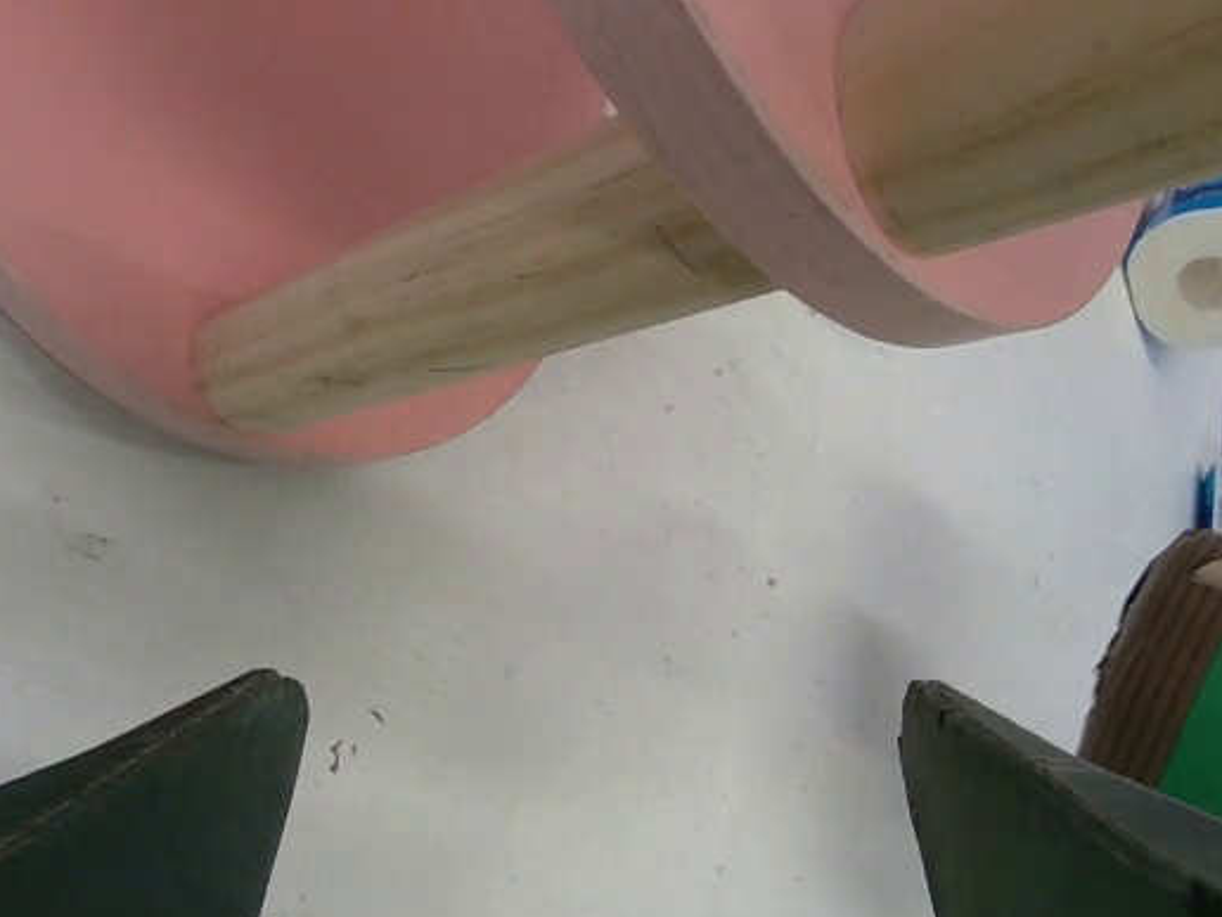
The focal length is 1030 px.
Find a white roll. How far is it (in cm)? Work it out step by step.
Pixel: (1211, 268)
Opposite edges: (1214, 207), (1214, 347)
Apparent size = 347 - 207 = 140 px
True size ≈ 9.8 cm
Depth = focal length · true size / apparent size = 1030 · 9.8 / 140 = 72.1 cm
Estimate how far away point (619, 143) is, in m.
0.134
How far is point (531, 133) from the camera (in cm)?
29.9
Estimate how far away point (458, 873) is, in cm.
30.4
